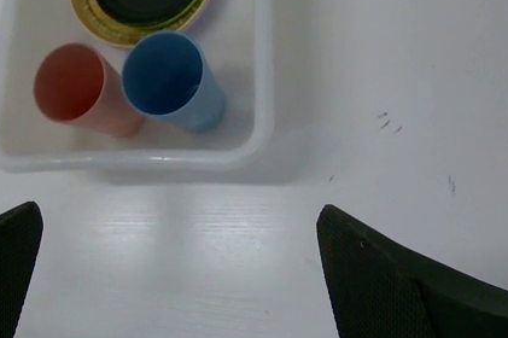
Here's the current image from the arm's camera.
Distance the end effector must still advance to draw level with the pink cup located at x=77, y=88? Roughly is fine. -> 0.32 m.
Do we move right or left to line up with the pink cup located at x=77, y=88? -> Left.
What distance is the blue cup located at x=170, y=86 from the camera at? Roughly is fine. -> 0.53 m.
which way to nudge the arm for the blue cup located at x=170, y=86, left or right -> Left.
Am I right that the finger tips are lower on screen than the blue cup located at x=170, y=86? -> Yes.
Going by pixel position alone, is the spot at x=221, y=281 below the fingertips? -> Yes.
